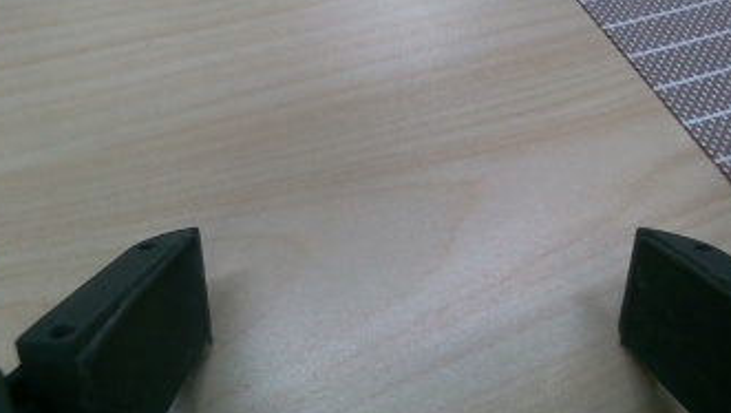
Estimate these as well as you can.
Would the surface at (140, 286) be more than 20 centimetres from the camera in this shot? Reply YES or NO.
NO.
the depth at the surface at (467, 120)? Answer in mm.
126
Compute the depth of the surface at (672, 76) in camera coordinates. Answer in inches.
5.2
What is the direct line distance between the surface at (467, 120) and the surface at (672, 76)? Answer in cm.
6.1
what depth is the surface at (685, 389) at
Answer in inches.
2.9
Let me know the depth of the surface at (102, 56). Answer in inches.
5.4
